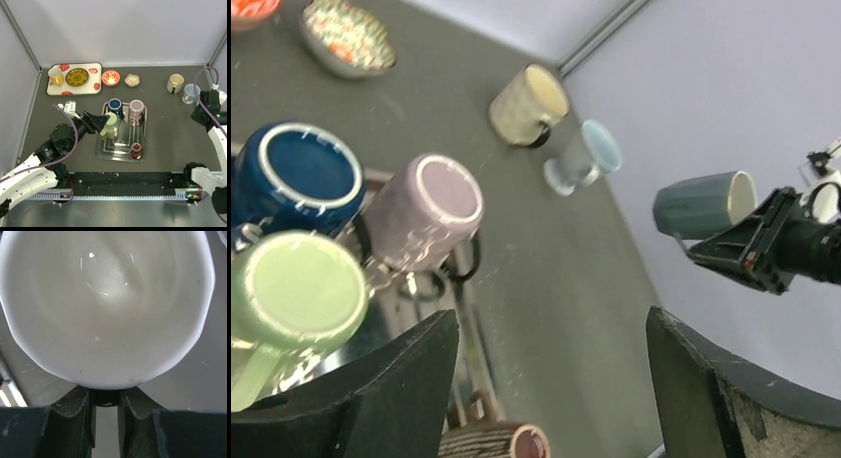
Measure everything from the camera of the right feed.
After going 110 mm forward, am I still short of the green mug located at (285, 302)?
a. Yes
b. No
b.
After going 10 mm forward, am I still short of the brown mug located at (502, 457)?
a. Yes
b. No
a.
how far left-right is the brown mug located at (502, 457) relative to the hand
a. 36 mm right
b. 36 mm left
b.
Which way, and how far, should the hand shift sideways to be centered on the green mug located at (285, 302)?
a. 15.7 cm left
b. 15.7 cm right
a.
